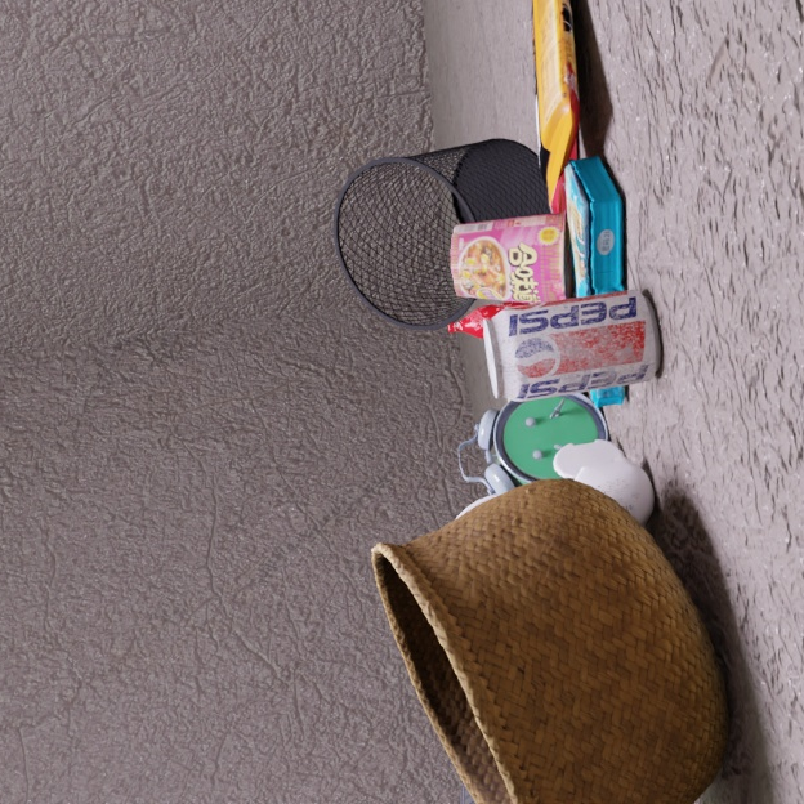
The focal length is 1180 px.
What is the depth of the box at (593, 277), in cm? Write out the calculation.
Endpoints: (591, 157), (606, 406)
Actual size ≈ 23.2 cm
Size in pixels = √((606 − 591)² + (406 − 157)²) = 249 px
Depth = focal length × actual size / size in pixels = 1180 × 23.2 / 249 = 109.9 cm
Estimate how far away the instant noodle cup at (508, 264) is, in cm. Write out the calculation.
Endpoints: (449, 261), (566, 261)
Actual size ≈ 11.2 cm
Size in pixels = 566 − 449 = 117 px
Depth = focal length × actual size / size in pixels = 1180 × 11.2 / 117 = 113.0 cm
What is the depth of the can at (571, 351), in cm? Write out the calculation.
Endpoints: (485, 357), (659, 332)
Actual size ≈ 14.6 cm
Size in pixels = √((659 − 485)² + (357 − 332)²) = 176 px
Depth = focal length × actual size / size in pixels = 1180 × 14.6 / 176 = 97.9 cm
